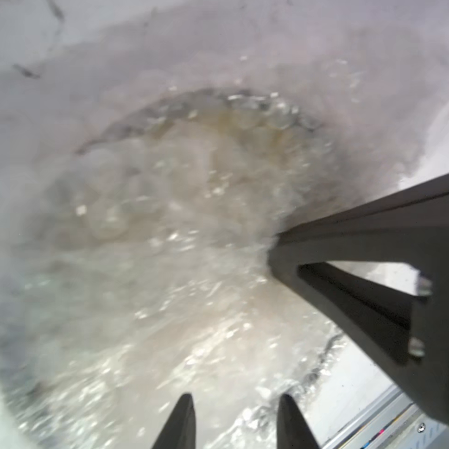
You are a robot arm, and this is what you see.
Operator: Give the vertical distance between the gripper's pointing direction and the pale plate @ x=168, y=192 in the hand-mounted camera view. [centimeters]
Robot: up 5.0 cm
Operator: Operator question: is the pale plate @ x=168, y=192 on the right of the gripper?
Robot: no
Operator: If we only count the gripper's forward direction, how far is the pale plate @ x=168, y=192 from the fingertips, in centimeters?
Robot: 4.4 cm
